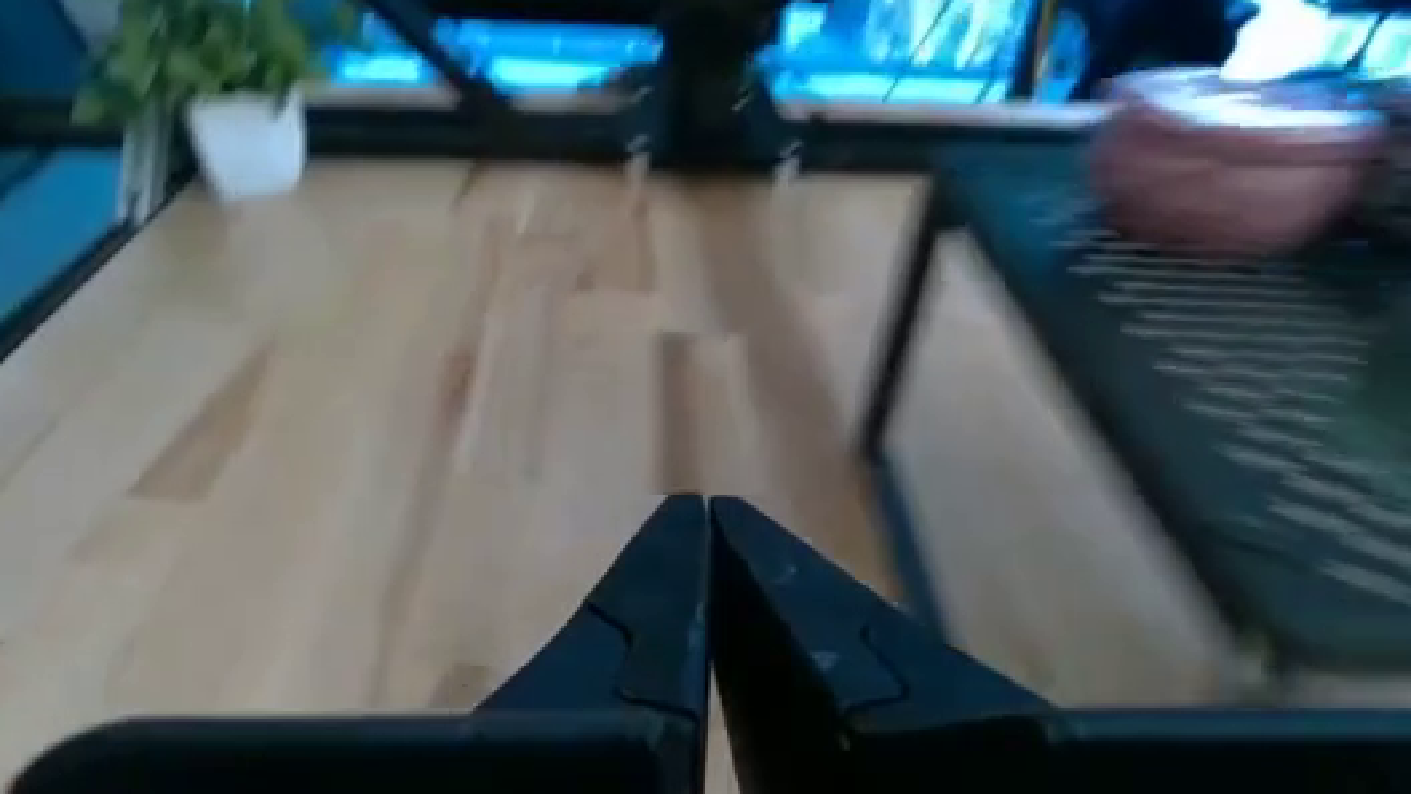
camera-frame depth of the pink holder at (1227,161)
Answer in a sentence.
The estimated depth of the pink holder at (1227,161) from the camera is 22.8 centimeters.
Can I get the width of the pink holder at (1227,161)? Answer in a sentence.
For the pink holder at (1227,161), the width is 4.9 centimeters.
